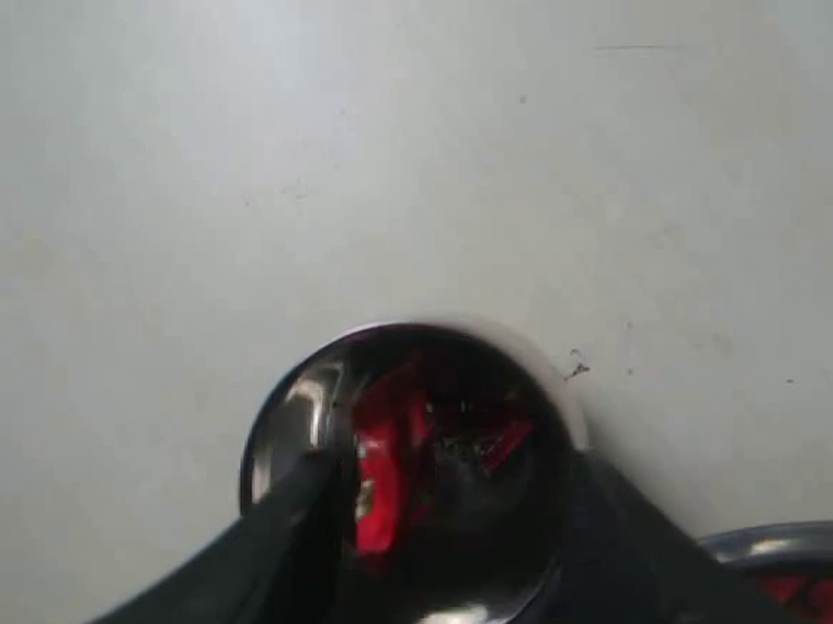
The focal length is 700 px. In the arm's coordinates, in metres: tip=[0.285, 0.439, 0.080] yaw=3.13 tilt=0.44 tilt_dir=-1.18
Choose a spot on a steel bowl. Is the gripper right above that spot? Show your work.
Steel bowl: pixel (468, 578)
Spot straight below the gripper: (491, 451)
Offset right in the image ≈ -0.002 m
Offset up in the image ≈ -0.024 m
Image right, in the arm's axes = (cos(yaw), sin(yaw)) = (cos(3.13), sin(3.13)) = (-1.000, 0.012)
Image up, in the arm's axes = (-sin(yaw), cos(yaw)) = (-0.012, -1.000)
Move = offset right * image right + offset up * image up = -0.002 * (-1.000, 0.012) + (-0.024) * (-0.012, -1.000) = (0.002, 0.024) m
Goal = tip + move = (0.285, 0.439) + (0.002, 0.024) = (0.287, 0.463) m
Length of the move = sqrt(0.002^2 + 0.024^2) = 0.024 m
Lined up (within 0.02 m)? 0.024 >= 0.02, so no
